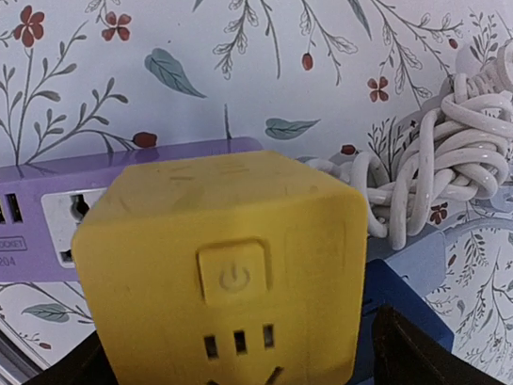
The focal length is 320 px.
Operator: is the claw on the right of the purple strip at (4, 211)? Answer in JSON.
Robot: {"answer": true}
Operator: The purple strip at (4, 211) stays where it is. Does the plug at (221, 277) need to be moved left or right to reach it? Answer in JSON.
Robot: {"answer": "left"}
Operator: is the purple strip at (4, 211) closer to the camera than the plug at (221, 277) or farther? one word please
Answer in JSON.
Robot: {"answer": "farther"}
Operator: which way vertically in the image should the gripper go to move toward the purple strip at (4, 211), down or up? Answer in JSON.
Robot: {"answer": "up"}
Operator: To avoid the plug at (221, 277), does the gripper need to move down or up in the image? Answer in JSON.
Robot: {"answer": "down"}
